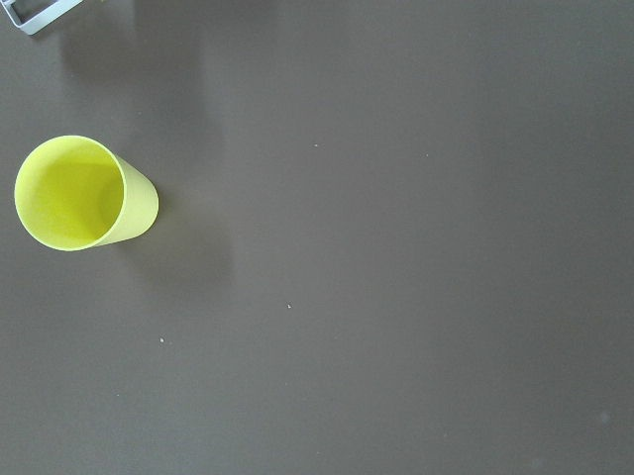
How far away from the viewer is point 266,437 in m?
0.375

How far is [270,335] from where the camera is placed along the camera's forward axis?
376 mm

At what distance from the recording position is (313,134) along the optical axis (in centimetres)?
37.7

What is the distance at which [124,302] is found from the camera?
15.06 inches

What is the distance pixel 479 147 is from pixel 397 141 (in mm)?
66

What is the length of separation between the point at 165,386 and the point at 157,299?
72 mm

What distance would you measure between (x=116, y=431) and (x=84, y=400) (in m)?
0.037

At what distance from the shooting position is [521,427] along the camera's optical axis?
36.6 centimetres

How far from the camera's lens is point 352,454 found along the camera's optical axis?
37.1cm

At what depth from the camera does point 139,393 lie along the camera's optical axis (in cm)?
38.1

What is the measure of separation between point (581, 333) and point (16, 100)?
505 mm

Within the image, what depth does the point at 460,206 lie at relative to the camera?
1.217 ft

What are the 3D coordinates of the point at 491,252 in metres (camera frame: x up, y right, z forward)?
(-0.010, 0.140, 0.369)

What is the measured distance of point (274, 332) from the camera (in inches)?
14.81

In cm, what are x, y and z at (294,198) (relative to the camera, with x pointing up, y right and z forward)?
(3.4, -1.9, 37.7)

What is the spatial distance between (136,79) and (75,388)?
0.863 feet

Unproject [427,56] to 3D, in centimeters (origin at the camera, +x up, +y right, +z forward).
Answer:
(14.9, 8.9, 37.4)

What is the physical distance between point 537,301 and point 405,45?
232 millimetres
